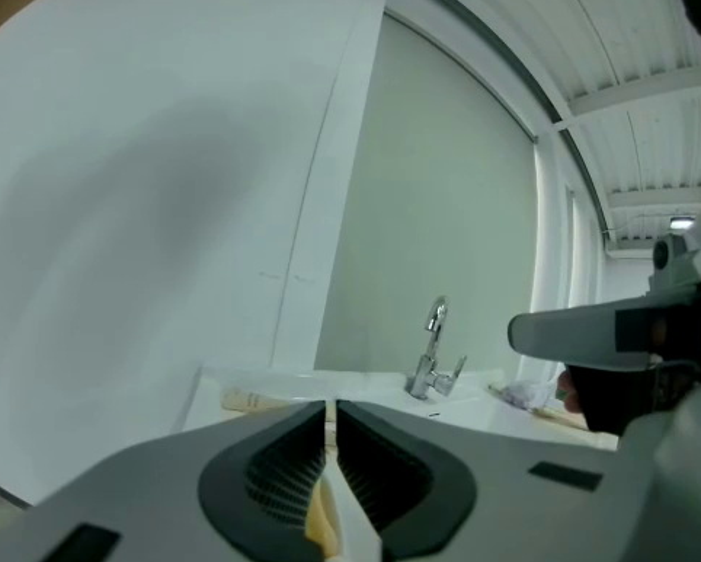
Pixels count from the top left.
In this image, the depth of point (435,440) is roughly 6.1cm.
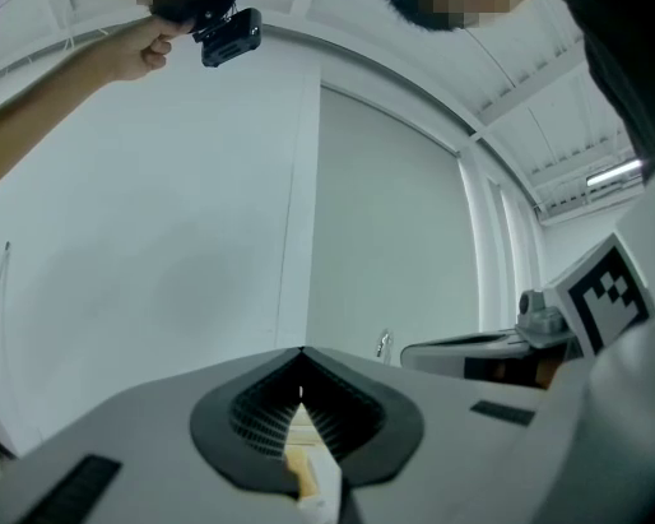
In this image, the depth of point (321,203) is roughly 85.0cm.
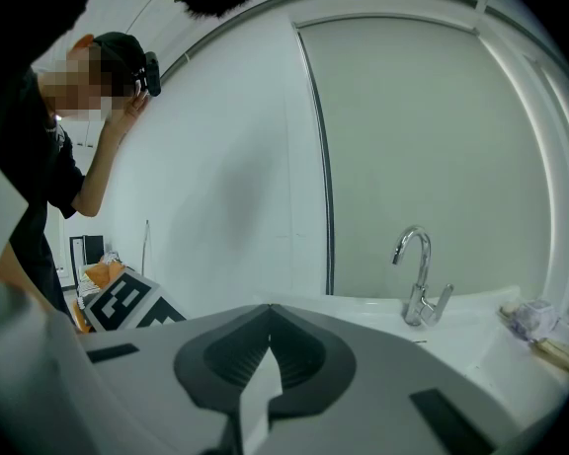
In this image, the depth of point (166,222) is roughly 74.8cm.
